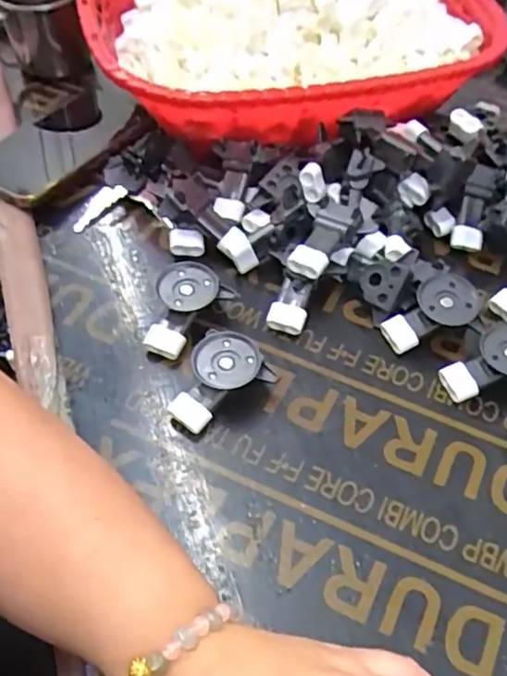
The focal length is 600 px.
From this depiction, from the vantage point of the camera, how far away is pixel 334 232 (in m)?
0.441

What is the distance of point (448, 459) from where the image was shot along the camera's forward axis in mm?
370

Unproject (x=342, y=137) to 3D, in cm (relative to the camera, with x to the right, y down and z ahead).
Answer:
(7.3, -16.0, 49.8)

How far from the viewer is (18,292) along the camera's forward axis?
436 mm

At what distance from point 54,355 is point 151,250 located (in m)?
0.122

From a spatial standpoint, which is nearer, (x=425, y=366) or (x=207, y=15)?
(x=425, y=366)

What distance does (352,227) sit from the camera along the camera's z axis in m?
0.442

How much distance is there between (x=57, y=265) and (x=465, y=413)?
32.3cm

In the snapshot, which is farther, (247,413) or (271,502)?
(247,413)

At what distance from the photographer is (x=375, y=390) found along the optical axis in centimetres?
40.3

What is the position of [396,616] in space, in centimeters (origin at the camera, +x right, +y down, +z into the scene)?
(7.9, 15.4, 31.0)

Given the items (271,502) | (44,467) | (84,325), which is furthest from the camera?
(84,325)

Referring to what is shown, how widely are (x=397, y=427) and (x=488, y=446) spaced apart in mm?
61

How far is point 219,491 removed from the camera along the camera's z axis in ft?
1.170

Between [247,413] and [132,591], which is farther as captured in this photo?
[247,413]

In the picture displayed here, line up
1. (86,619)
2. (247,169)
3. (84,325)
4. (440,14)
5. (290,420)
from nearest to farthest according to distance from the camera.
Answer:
(86,619) < (290,420) < (84,325) < (247,169) < (440,14)

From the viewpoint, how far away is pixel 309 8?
57.2 cm

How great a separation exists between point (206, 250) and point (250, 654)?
306 millimetres

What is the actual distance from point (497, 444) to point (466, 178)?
20.9cm

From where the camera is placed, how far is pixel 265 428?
0.385m

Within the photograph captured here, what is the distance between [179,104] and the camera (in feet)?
1.483

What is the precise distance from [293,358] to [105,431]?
5.37 inches

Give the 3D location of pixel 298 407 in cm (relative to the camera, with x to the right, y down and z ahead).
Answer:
(3.0, 4.7, 39.5)
